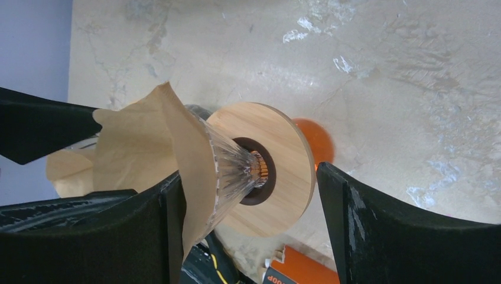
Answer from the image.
the round wooden collar at (251, 120) ahead of fingertips along the gripper's pointing direction: 7.8 centimeters.
